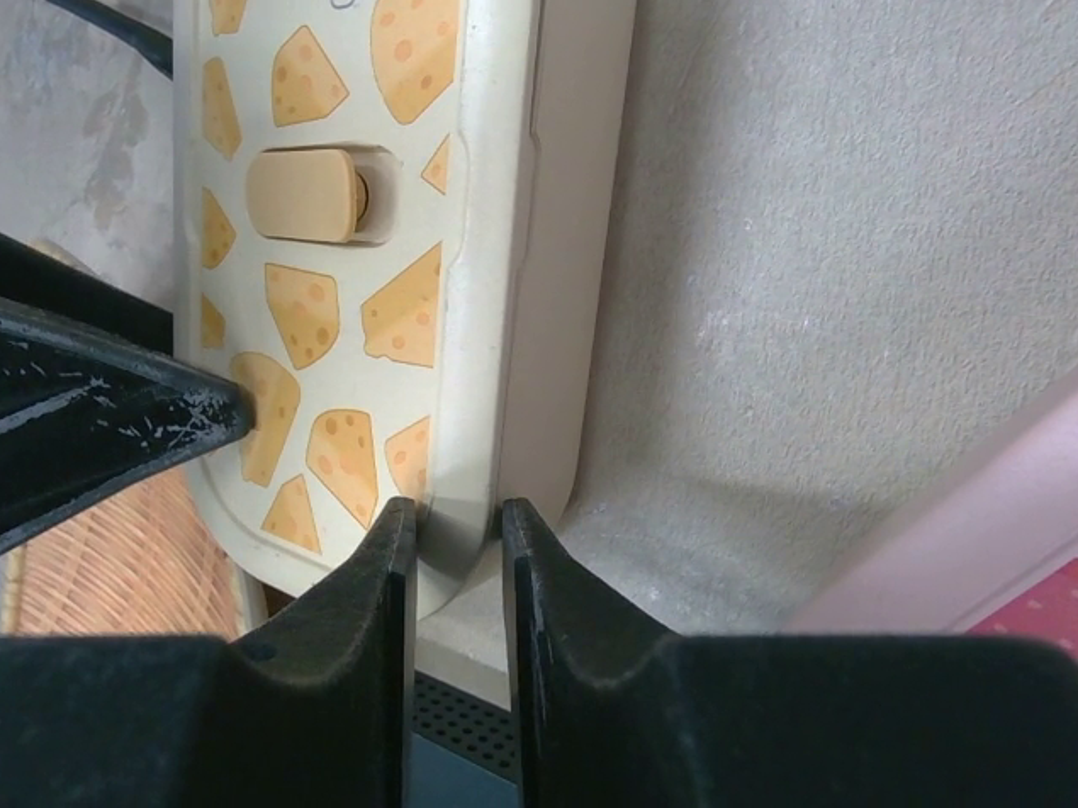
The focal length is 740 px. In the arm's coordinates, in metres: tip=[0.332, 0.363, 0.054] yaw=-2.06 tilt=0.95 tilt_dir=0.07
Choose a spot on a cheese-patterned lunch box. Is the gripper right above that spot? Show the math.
Cheese-patterned lunch box: pixel (398, 119)
Spot straight below the gripper: (464, 541)
Error right in the picture ≈ -0.007 m
Error up in the picture ≈ 0.081 m
Picture right, in the arm's axes = (cos(yaw), sin(yaw)) = (cos(-2.06), sin(-2.06)) = (-0.470, -0.883)
Picture up, in the arm's axes = (-sin(yaw), cos(yaw)) = (0.883, -0.470)
Move = error right × picture right + error up × picture up = -0.007 × (-0.470, -0.883) + 0.081 × (0.883, -0.470) = (0.075, -0.032) m
Target = tip + move = (0.332, 0.363) + (0.075, -0.032) = (0.407, 0.331) m
Length of the move = √(0.075² + (-0.032)²) = 0.082 m
Lined up (within 0.02 m)? 0.082 ≥ 0.02, so no
